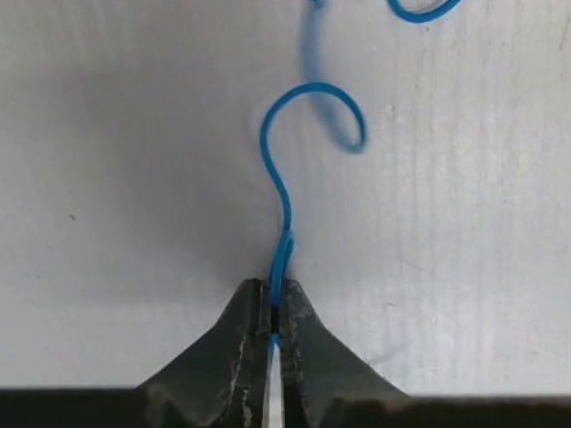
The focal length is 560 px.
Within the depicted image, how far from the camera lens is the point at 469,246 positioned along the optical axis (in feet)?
0.480

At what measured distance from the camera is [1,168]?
0.457 feet

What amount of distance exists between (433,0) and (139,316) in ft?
0.371

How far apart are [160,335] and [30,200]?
0.053m

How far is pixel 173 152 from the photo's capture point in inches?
5.37

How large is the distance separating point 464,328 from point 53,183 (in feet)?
0.391

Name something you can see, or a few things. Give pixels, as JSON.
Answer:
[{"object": "blue wire", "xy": [282, 184]}]

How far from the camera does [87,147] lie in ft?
0.447

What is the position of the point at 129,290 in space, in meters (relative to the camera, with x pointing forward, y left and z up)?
(0.156, 0.044, -0.022)

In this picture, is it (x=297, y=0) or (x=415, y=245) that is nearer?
(x=297, y=0)

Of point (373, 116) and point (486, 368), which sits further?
point (486, 368)

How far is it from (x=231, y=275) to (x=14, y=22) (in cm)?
8.1

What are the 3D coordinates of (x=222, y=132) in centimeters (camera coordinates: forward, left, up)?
(13.4, 1.5, 1.9)

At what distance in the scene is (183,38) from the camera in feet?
0.406

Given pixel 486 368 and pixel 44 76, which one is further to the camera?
pixel 486 368

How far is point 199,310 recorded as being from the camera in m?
0.158

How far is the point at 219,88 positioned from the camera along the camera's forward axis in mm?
129

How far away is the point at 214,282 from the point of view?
6.06 inches
